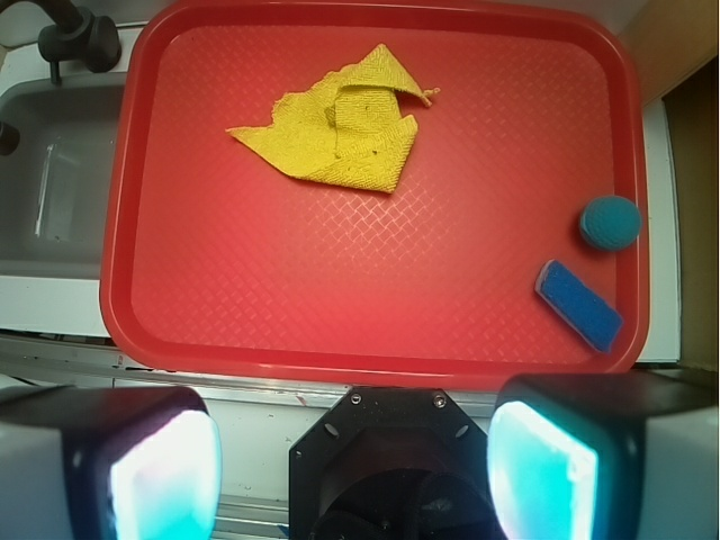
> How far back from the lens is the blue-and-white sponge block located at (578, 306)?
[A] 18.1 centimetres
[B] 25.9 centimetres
B
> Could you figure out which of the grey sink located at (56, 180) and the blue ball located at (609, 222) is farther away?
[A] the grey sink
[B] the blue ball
A
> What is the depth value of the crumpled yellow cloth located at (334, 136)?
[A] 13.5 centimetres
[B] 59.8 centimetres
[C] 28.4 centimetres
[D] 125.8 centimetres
C
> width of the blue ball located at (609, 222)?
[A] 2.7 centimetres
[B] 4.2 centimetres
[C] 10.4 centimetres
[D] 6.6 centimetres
B
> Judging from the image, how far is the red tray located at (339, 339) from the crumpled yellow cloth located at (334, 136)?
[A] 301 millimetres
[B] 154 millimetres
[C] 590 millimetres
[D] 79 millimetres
B
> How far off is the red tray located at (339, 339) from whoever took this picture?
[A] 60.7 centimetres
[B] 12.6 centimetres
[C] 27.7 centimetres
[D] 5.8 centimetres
C
